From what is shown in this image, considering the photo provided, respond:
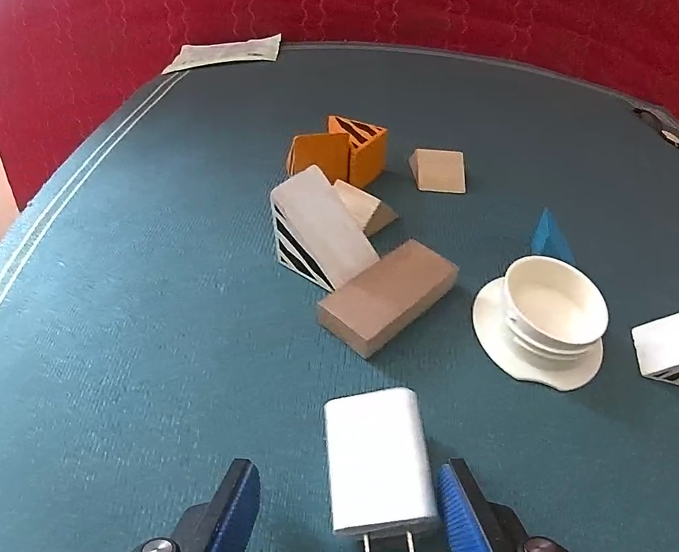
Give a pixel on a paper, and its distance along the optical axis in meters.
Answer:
[228, 52], 0.473 meters

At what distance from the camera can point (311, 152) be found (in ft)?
0.722

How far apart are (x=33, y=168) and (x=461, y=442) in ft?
2.724

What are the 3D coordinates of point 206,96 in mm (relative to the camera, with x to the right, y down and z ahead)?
(-127, -180, 373)

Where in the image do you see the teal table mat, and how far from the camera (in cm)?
(112, 357), 16.0 cm

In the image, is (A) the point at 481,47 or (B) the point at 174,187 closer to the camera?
(B) the point at 174,187

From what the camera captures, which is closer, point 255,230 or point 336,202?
point 336,202

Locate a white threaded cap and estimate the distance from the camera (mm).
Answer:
(550, 317), 164 mm

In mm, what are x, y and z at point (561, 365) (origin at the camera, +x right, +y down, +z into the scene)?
(92, 34, 154)

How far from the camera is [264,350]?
0.163 metres

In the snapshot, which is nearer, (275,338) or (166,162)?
(275,338)

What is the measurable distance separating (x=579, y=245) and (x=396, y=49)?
15.90 inches

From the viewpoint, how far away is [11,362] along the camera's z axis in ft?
0.514

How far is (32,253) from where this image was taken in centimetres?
21.4

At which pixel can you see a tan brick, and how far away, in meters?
(387,298), 0.170 meters

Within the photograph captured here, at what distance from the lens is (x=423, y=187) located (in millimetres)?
248

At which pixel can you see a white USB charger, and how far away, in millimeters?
(378, 463), 100 millimeters

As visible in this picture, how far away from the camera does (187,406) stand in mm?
145

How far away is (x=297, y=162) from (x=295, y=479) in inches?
6.35

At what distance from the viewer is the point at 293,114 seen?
1.081 ft

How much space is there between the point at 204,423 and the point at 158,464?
0.023m

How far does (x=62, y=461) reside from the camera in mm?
125
